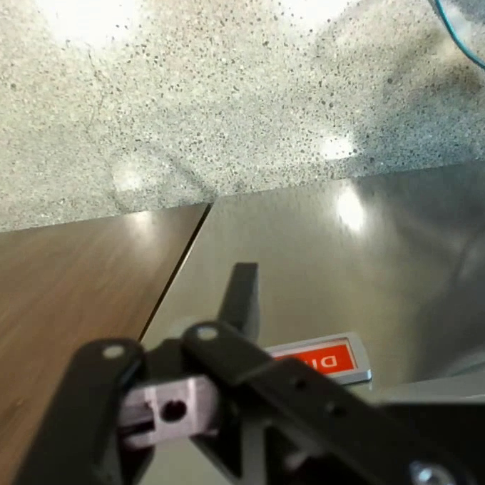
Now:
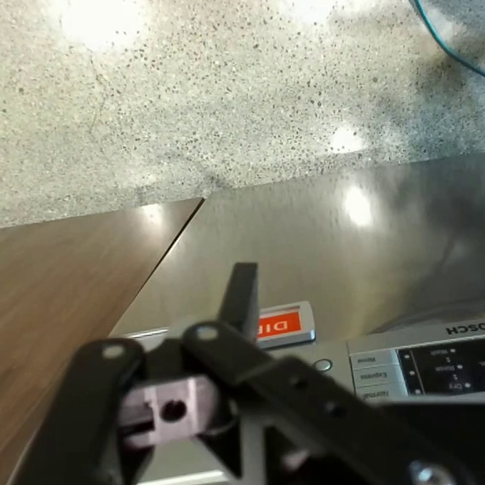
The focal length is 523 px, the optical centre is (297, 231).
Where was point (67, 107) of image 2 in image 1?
[62, 105]
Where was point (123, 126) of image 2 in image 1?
[123, 126]
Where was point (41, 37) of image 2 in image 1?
[35, 30]
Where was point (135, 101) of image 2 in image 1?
[136, 100]
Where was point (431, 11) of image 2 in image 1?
[450, 10]
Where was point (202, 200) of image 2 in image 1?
[208, 205]
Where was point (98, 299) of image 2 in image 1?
[108, 320]
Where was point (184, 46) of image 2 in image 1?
[189, 42]
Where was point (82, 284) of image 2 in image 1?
[87, 301]
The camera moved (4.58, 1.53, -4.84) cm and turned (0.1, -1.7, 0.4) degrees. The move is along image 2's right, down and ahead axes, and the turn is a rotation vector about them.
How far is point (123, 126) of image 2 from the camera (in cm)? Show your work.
Same point in image 1: (123, 126)
Lens distortion: small
With the camera's turn undone = (123, 126) rotated by (-0.1, 1.7, -0.4) degrees = (139, 129)
Shift in x = 139 - 123 = 16 px
Pixels from centre = 139 - 297 = -158 px
Depth = (focal length × move right - pixels from centre × move ahead) / shift = (523 × 4.58 - (-158) × (-4.84)) / 16 = (2395.34 - 764.72) / 16 = 1630.62 / 16 = 101.9 cm
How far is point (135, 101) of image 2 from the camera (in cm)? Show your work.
Same point in image 1: (136, 100)
Lens distortion: small
With the camera's turn undone = (136, 100) rotated by (-0.1, 1.7, -0.4) degrees = (152, 103)
Shift in x = 152 - 135 = 17 px
Pixels from centre = 152 - 297 = -145 px
Depth = (focal length × move right - pixels from centre × move ahead) / shift = (523 × 4.58 - (-145) × (-4.84)) / 17 = (2395.34 - 701.8) / 17 = 1693.54 / 17 = 99.6 cm
